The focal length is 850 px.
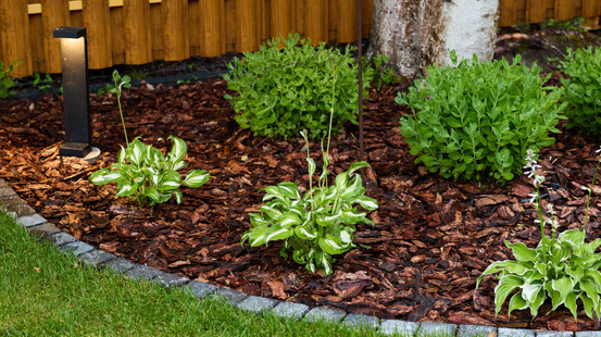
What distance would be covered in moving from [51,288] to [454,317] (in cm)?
177

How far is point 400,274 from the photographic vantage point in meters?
3.95

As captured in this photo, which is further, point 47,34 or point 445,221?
point 47,34

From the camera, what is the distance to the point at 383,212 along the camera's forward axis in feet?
14.9

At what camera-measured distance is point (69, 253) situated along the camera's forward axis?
4065mm

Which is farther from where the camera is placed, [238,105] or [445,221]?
[238,105]

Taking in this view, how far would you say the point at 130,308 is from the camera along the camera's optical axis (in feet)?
11.9

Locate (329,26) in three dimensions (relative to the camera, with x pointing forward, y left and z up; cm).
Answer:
(736, -26, 123)

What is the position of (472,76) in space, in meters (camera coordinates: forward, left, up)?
(4.55, -0.92, 0.49)

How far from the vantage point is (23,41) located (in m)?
6.36

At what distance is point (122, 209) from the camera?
4.60 m

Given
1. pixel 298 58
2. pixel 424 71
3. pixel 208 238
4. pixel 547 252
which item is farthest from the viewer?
pixel 424 71

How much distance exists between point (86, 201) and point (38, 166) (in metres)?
0.67

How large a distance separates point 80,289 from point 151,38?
3430 mm

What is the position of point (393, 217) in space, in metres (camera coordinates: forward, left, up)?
(4.51, -0.50, -0.26)

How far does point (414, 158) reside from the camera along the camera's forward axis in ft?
17.0

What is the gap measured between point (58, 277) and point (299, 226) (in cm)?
112

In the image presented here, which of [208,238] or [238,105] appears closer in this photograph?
[208,238]

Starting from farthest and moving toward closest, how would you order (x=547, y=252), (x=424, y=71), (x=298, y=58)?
(x=424, y=71) → (x=298, y=58) → (x=547, y=252)

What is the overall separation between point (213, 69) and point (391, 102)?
1.76m

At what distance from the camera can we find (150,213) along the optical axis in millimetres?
4558

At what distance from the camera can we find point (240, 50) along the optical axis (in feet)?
23.3

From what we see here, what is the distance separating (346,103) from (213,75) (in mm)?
2103
